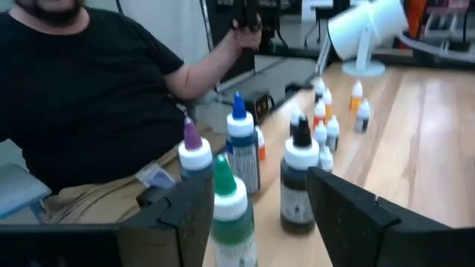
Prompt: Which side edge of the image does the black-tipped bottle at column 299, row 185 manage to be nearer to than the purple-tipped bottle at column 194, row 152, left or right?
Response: right

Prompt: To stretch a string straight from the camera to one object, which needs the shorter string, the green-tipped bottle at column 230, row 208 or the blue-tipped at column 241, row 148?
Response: the green-tipped bottle

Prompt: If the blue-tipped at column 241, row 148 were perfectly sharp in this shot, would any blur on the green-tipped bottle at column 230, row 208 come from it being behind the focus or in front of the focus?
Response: in front of the focus

